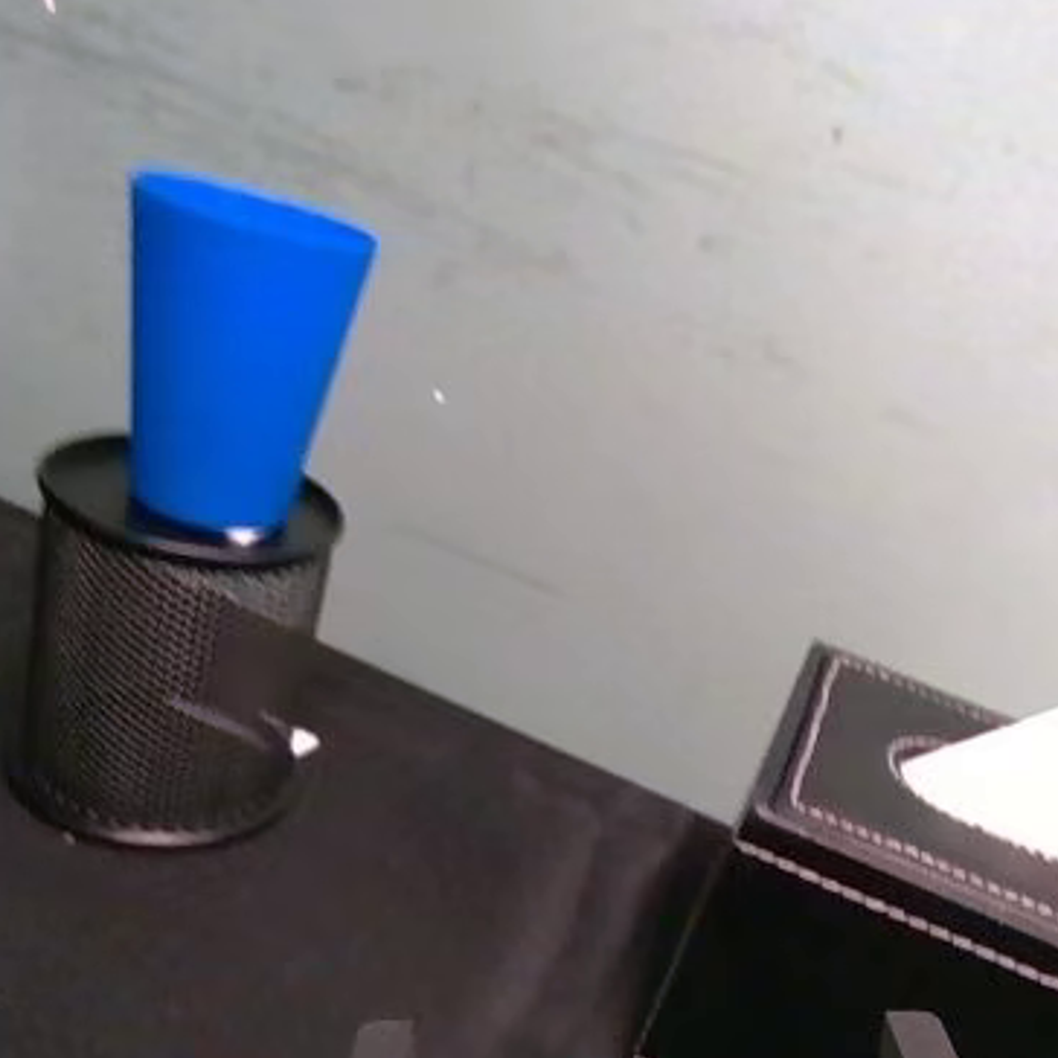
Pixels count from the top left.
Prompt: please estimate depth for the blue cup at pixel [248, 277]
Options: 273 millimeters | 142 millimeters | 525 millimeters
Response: 273 millimeters

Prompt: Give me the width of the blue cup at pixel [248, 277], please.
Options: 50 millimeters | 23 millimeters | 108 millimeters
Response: 50 millimeters

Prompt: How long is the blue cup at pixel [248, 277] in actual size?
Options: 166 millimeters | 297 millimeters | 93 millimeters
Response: 93 millimeters

